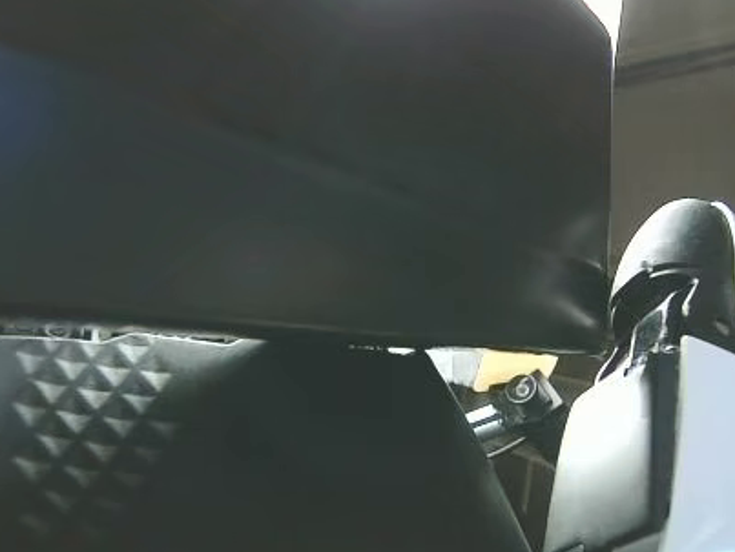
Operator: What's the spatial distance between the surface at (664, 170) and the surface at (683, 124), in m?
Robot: 0.18
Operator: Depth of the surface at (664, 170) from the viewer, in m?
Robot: 2.31
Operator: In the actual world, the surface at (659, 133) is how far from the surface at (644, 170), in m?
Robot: 0.14
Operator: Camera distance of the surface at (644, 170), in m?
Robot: 2.37
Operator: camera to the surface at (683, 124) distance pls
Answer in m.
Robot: 2.27
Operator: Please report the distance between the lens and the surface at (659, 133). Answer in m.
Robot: 2.34
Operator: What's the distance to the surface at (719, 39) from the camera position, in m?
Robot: 2.18
